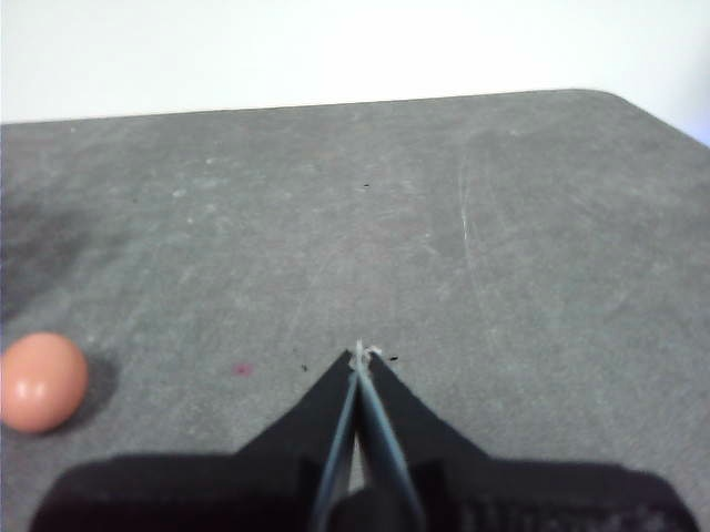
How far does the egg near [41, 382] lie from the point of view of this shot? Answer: About 24.8 centimetres from the camera.
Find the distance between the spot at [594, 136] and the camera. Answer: It's roughly 57.3 centimetres from the lens.
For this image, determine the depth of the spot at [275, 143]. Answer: 59.5 centimetres from the camera.
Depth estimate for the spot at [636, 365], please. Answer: Its depth is about 28.4 centimetres.
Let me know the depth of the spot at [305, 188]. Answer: The camera is 49.0 centimetres from the spot at [305, 188].
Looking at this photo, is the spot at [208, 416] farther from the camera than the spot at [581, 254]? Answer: no
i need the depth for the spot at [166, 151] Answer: Somewhere near 58.5 centimetres.
